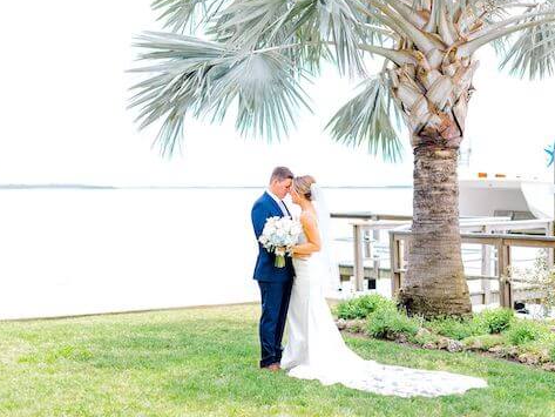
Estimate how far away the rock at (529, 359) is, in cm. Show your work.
Opposite edges: (517, 357), (539, 360)
Real size ≈ 20.7 cm
Size in the image = √((539 − 517)² + (360 − 357)²) = 22 px
Focal length ≈ 860 px
Depth = focal length × real size ÷ size in the image = 860 × 20.7 ÷ 22 = 809.2 cm
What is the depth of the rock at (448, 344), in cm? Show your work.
Opposite edges: (436, 342), (464, 348)
Real size ≈ 28.7 cm
Size in the image = √((464 − 436)² + (348 − 342)²) = 29 px
Depth = focal length × real size ÷ size in the image = 860 × 28.7 ÷ 29 = 851.1 cm
